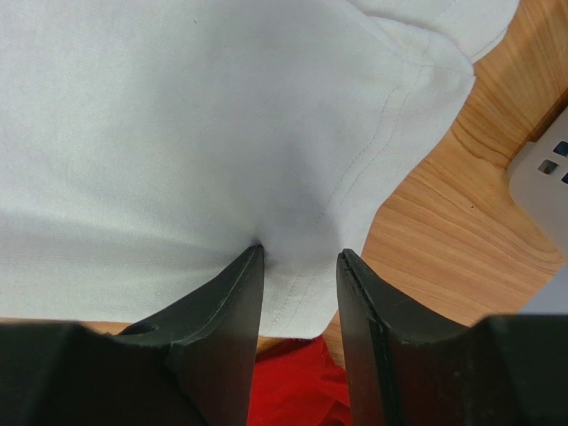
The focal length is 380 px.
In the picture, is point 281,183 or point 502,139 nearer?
point 281,183

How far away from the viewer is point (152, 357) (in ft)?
0.151

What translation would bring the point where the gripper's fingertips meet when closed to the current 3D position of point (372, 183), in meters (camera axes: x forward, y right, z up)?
(0.008, 0.031, 0.029)

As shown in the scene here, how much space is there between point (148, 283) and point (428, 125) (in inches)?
4.90

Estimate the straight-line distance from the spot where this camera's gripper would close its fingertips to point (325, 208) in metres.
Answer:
0.022

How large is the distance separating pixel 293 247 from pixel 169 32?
90 mm

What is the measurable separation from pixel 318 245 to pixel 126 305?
0.079 m

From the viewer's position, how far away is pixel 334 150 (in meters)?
0.141

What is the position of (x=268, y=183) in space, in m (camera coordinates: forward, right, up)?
(0.140, -0.005, 0.011)

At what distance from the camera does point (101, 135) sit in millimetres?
112

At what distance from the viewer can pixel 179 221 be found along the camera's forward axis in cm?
13.5

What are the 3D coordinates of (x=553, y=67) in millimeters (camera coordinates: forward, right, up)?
(170, 125, 67)

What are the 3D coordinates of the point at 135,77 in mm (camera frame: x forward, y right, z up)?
(107, -41, 38)

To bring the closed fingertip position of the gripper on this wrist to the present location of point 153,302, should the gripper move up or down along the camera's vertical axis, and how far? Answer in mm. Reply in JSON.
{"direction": "down", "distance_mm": 18}

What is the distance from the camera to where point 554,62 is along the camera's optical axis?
168 millimetres

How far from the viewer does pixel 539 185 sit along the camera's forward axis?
0.574ft

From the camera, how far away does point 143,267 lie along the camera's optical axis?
0.465 feet

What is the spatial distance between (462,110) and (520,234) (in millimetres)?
135

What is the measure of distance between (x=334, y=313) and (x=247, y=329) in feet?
0.310

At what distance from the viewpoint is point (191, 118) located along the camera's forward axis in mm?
119

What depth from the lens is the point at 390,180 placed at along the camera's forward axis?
0.161 meters

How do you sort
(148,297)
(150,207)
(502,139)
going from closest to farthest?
(150,207) → (148,297) → (502,139)

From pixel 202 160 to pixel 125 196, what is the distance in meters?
0.027

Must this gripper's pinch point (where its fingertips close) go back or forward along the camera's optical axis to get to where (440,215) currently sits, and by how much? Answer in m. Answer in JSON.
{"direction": "forward", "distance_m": 0.046}

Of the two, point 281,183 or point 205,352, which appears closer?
point 205,352

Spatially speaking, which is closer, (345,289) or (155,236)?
(345,289)

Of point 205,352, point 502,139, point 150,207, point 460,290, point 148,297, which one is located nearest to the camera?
point 205,352
